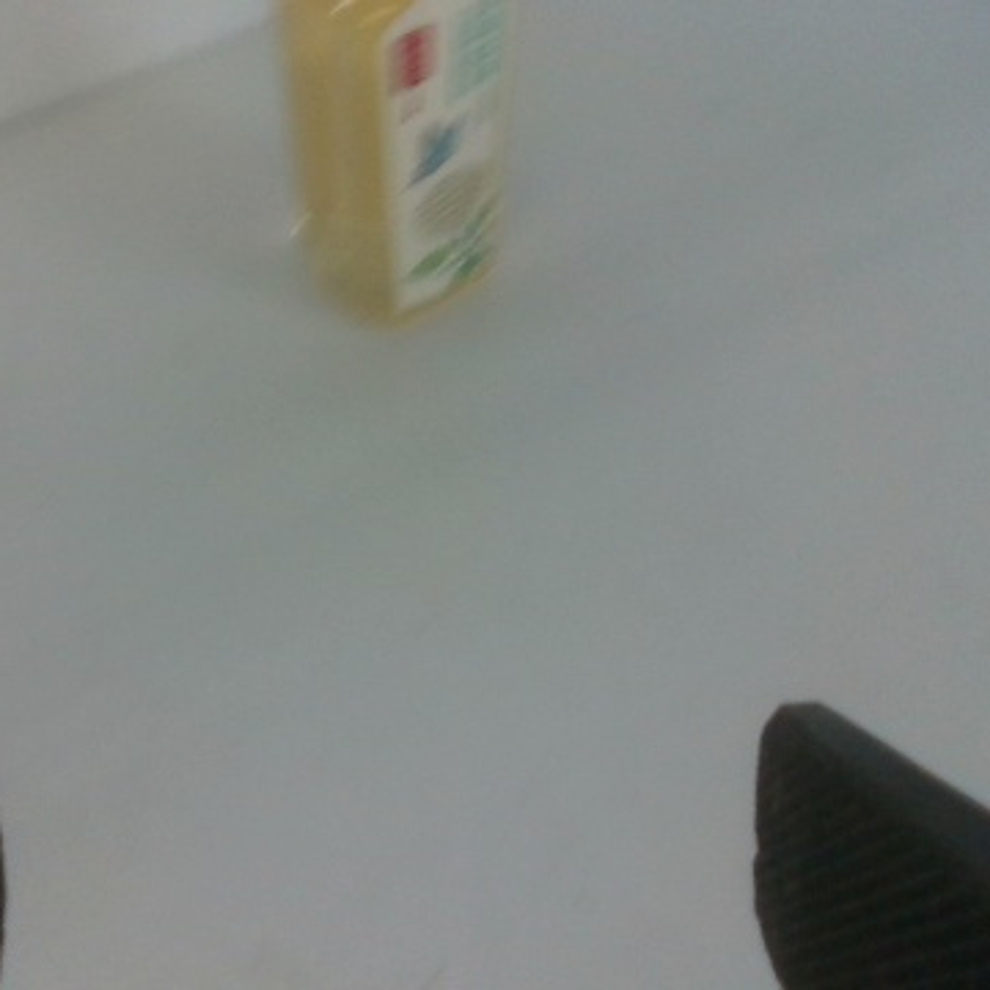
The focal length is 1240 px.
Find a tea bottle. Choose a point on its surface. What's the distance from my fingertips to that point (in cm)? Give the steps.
Where the fingertips would meet: at (390, 818), depth ≈ 11.9 cm
Tea bottle: at (405, 152), depth ≈ 36.7 cm
Forward = object depth - fingertip depth = 36.7 - 11.9 = 24.8 cm
Right of the fingertips ≈ 1.3 cm
Down from the fingertips ≈ -13.2 cm
Straight-line distance = √(forward² + right² + down²) = √(24.8² + 1.3² + (-13.2)²) = 28.1 cm
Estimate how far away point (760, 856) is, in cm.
12.0
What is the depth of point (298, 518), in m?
0.404
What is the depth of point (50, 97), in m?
0.501
